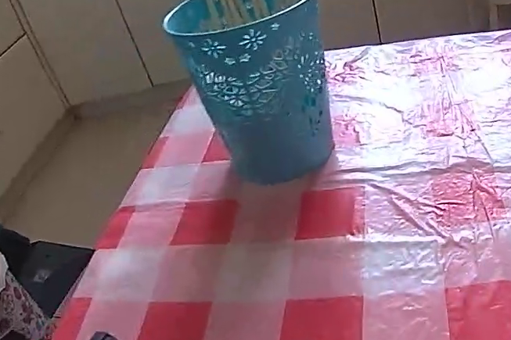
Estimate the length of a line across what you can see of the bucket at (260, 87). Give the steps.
Actual size ≈ 10.5 cm
Edges: (198, 94), (326, 78)
Size in pixels = √((326 - 198)² + (94 - 78)²) = 129 px
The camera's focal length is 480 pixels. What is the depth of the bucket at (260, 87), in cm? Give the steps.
Distance from the camera = focal length · actual size / size in pixels = 480 · 10.5 / 129 = 39.1 cm
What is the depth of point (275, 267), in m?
0.359
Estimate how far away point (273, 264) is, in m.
0.361
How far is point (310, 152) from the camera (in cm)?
41.9
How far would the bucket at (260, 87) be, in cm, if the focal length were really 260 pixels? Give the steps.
Distance from the camera = focal length · actual size / size in pixels = 260 · 10.5 / 129 = 21.2 cm
